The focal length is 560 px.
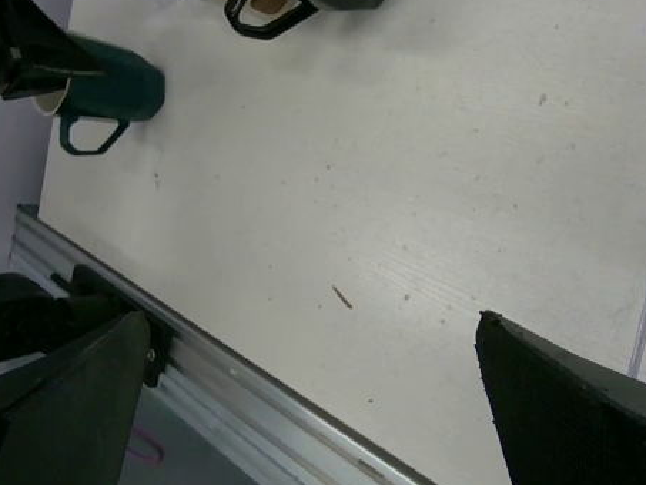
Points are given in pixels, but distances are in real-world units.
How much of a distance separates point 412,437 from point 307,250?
167 millimetres

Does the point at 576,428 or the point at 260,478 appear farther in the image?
the point at 260,478

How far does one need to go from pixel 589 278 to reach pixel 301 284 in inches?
8.86

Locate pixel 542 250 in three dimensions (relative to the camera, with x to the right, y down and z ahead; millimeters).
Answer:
(136, 5, 349)

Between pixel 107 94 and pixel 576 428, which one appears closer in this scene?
pixel 576 428

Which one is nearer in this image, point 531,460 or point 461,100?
point 531,460

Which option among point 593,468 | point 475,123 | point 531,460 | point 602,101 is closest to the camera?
point 593,468

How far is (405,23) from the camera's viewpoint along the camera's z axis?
1.347ft

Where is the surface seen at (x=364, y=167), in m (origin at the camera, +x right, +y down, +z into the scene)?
(0.032, -0.058, 0.433)

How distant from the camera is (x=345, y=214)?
444 millimetres

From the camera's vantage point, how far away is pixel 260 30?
40.8 cm

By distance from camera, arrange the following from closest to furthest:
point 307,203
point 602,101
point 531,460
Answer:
point 531,460, point 602,101, point 307,203

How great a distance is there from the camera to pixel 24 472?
87 mm

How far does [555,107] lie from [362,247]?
167 millimetres

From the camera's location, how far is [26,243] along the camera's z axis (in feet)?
2.58

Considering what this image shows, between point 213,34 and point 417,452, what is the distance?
420 millimetres

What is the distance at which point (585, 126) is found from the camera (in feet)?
1.09

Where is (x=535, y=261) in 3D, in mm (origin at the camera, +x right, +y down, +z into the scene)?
(132, 12, 351)

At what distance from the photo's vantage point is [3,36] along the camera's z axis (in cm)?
43.6

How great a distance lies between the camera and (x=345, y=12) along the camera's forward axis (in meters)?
0.44

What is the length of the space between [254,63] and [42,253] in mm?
440

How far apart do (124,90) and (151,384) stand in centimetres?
30.3

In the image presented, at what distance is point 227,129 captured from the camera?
20.94 inches
